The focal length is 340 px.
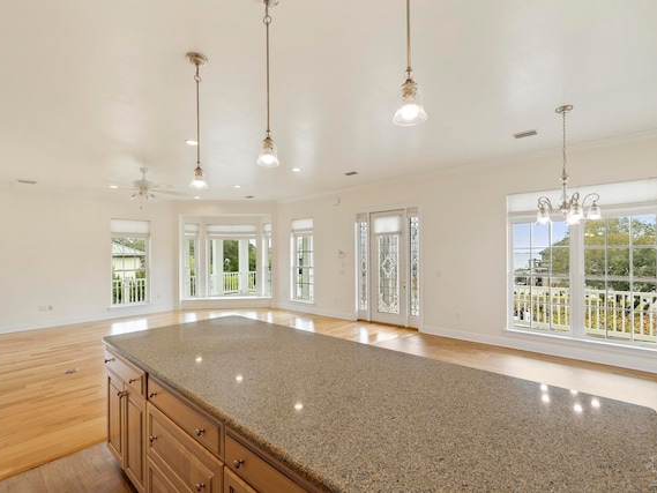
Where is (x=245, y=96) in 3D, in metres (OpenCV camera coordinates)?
(-0.71, -1.30, 2.97)

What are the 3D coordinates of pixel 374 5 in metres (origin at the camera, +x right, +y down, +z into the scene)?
(0.26, -1.33, 1.87)

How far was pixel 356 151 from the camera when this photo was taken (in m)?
4.60

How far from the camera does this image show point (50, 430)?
299 centimetres

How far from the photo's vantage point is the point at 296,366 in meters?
1.68

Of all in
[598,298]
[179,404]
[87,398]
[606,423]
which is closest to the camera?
[606,423]

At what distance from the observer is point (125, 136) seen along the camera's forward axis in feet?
13.0

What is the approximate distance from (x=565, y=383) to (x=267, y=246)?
7199 millimetres

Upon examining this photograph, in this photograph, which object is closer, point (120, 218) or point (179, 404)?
point (179, 404)

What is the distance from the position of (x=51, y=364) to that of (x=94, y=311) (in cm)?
318

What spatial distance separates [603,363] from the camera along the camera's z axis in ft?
13.4

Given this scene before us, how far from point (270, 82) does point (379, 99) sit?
96 centimetres

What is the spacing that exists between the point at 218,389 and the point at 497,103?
321 cm

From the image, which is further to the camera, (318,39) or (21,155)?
(21,155)

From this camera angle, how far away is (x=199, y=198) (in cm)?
834

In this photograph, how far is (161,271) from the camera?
8.49 meters

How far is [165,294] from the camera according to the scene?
8.59 meters

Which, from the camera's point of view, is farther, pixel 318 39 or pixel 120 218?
pixel 120 218

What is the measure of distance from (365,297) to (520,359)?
324 centimetres

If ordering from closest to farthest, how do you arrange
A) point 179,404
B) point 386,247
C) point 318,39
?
point 179,404 < point 318,39 < point 386,247

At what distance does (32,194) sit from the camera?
22.3 ft

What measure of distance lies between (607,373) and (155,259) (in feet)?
28.9

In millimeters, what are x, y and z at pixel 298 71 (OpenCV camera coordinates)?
(-219, -1313, 2554)
